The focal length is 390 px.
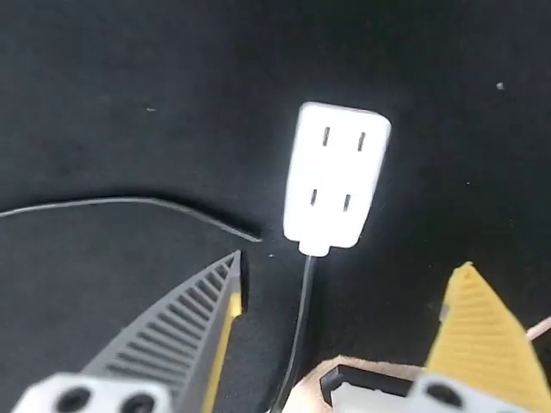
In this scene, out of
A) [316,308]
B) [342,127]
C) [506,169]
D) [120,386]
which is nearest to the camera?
[120,386]

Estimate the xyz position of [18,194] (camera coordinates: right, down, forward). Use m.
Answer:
(-0.103, -0.003, 0.163)

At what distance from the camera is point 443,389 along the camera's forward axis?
0.070 meters

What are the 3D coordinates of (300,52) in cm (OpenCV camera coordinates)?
(1.3, -5.4, 14.2)

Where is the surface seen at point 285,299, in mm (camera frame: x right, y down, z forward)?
(8, 43, 172)

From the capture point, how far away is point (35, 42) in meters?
0.145

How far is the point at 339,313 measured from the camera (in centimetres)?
17.4

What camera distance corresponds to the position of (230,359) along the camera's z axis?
18.4cm

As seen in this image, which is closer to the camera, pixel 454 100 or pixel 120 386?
pixel 120 386

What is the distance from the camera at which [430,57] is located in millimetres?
141

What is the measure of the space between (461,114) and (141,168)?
124 mm

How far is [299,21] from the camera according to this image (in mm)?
139

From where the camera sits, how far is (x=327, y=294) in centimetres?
17.1

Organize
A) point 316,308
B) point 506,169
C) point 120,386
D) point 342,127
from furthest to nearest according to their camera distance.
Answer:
point 316,308 → point 506,169 → point 342,127 → point 120,386

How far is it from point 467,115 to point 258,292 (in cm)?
10.9

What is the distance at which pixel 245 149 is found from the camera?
15.3cm

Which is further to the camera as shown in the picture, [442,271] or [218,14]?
[442,271]

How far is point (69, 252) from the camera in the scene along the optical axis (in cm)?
17.0

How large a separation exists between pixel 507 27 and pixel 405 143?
5.1 centimetres

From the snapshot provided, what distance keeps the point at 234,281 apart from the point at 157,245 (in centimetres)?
6.7

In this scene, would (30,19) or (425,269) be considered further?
(425,269)

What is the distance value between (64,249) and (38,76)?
0.233 feet

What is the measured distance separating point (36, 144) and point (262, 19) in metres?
0.101
